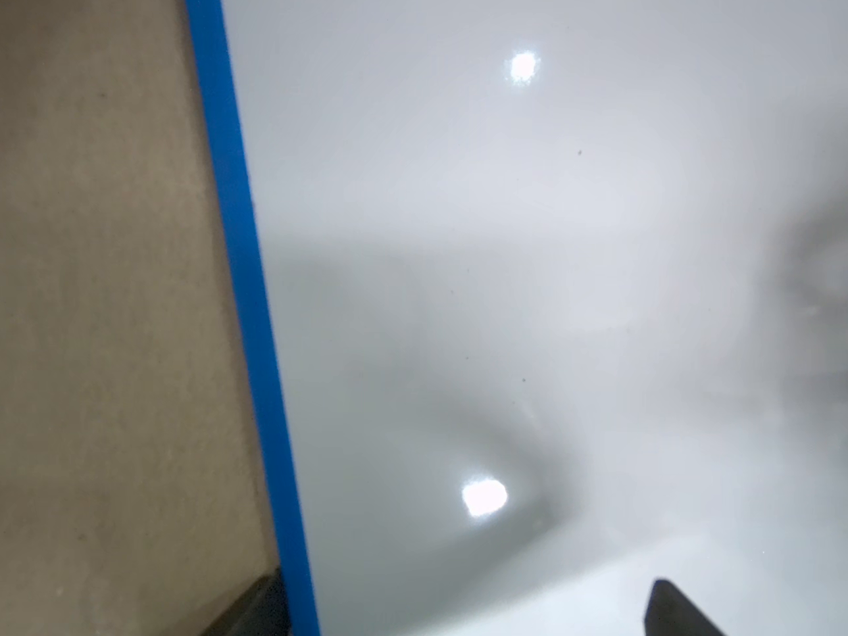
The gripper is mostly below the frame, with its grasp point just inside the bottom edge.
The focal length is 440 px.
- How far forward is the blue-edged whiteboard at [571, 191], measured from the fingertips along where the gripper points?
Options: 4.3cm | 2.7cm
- 4.3cm
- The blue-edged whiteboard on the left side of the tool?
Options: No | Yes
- No
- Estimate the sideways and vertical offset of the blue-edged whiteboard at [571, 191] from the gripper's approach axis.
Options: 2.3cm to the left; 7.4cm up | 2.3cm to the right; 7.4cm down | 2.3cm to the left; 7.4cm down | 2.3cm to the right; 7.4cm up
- 2.3cm to the right; 7.4cm up
